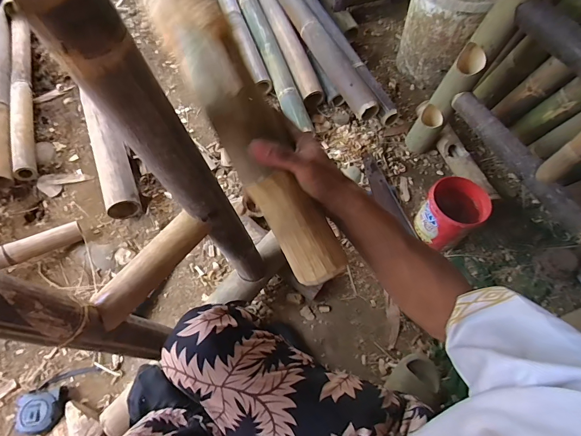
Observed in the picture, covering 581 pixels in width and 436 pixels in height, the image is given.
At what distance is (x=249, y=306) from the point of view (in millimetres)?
838

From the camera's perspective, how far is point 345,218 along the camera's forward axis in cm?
38.7

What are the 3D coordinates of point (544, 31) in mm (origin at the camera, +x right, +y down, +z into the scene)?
(516, -379, 691)

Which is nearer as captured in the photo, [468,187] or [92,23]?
[92,23]

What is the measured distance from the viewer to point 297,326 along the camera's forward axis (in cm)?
82.2

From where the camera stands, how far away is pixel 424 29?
1038mm

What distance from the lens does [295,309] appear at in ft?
2.730

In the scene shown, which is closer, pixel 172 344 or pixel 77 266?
pixel 172 344

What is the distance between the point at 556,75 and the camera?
0.772 metres

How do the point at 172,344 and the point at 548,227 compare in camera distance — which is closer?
the point at 172,344

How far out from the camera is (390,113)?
3.340ft

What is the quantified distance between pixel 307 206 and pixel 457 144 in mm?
857

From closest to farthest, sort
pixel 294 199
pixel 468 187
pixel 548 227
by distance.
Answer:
pixel 294 199
pixel 468 187
pixel 548 227

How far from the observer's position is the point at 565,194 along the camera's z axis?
74.1 cm

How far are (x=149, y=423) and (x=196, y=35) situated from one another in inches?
23.85

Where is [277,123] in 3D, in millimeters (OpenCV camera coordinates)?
(-14, -105, 378)

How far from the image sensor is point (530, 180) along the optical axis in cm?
78.7

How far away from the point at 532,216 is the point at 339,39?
2.676ft

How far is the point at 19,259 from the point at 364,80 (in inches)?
41.41

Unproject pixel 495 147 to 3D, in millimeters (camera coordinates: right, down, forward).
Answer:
(506, -175, 839)

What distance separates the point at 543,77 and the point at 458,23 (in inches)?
12.11

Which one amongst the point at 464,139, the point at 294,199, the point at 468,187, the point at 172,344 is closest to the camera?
the point at 294,199

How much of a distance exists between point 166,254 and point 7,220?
2.433 ft
